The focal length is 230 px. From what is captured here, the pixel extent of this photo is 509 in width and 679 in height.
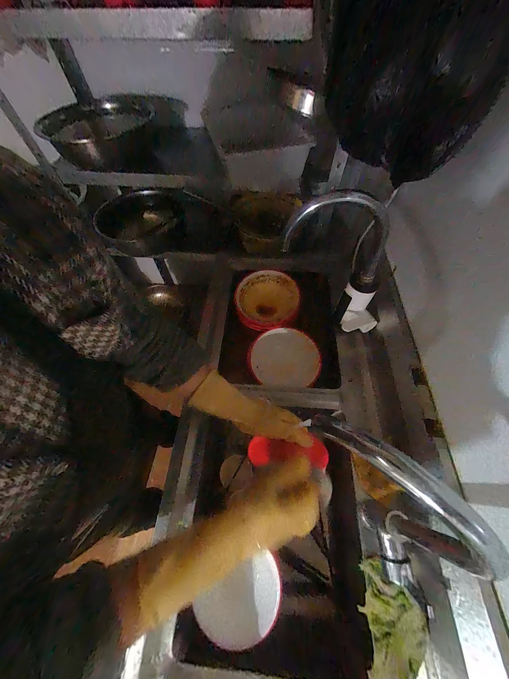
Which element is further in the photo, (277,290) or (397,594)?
(277,290)

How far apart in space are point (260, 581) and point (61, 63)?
154.0 cm

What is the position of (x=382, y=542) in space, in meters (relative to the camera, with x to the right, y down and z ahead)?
(0.205, 0.325, 0.375)

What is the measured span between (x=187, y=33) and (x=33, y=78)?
71.5 centimetres

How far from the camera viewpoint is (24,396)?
0.592 feet

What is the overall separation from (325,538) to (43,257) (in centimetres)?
76.7

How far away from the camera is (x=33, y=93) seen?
818 millimetres

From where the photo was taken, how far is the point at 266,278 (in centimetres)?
77.5

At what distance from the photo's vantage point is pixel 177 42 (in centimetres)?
54.0

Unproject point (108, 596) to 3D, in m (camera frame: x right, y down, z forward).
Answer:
(-0.154, 0.271, 0.247)

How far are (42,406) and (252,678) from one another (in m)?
0.506

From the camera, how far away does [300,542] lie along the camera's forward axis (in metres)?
0.583

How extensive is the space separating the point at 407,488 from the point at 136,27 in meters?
1.003

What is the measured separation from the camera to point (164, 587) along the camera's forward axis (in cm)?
26.7

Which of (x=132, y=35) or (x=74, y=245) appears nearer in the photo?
(x=74, y=245)

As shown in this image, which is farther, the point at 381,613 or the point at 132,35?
the point at 132,35

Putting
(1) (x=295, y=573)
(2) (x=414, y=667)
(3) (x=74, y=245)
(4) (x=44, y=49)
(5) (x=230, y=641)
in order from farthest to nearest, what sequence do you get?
1. (4) (x=44, y=49)
2. (1) (x=295, y=573)
3. (5) (x=230, y=641)
4. (2) (x=414, y=667)
5. (3) (x=74, y=245)

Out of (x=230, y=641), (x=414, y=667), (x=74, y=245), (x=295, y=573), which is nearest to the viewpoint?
(x=74, y=245)

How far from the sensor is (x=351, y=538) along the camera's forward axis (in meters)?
0.585

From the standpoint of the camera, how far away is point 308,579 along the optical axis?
546mm

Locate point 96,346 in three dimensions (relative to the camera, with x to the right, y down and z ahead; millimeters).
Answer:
(-160, 7, 238)

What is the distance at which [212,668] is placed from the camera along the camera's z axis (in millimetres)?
357

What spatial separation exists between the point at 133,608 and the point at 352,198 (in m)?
0.599
